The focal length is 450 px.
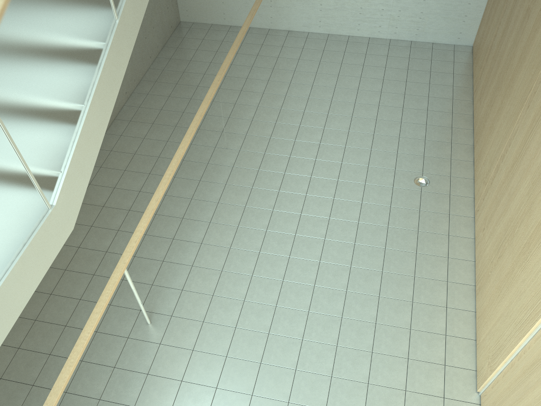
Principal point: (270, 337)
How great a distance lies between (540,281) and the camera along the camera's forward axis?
9.83 ft

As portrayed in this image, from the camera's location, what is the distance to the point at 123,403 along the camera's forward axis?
3894 millimetres

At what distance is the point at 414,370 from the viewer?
399 centimetres

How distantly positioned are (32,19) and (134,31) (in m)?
1.15

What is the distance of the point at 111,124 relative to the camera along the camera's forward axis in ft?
19.8

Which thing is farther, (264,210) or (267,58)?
(267,58)

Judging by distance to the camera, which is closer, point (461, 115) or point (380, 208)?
point (380, 208)

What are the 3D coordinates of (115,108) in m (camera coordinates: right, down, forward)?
(-2.09, -3.09, 6.06)

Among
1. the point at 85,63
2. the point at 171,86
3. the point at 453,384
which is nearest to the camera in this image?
the point at 85,63

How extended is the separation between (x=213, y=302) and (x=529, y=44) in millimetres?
3787

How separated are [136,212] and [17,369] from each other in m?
2.15

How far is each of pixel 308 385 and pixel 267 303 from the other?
0.96m

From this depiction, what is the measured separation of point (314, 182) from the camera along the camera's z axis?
5.31 metres

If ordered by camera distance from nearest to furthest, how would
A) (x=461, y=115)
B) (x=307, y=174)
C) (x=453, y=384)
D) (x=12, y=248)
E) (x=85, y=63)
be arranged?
(x=12, y=248) < (x=85, y=63) < (x=453, y=384) < (x=307, y=174) < (x=461, y=115)

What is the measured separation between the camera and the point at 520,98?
4.11 metres

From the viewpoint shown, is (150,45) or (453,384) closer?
(453,384)

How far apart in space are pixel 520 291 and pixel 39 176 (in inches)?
131

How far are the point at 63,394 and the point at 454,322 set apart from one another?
363cm

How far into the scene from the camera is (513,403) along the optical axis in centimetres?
315

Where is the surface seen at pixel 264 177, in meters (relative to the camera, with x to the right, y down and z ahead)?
(-0.07, -1.91, 5.38)

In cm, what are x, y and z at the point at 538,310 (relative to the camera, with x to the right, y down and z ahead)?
(176, -18, 295)

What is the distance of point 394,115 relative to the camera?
19.6ft

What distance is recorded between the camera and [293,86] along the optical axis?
6.39 metres
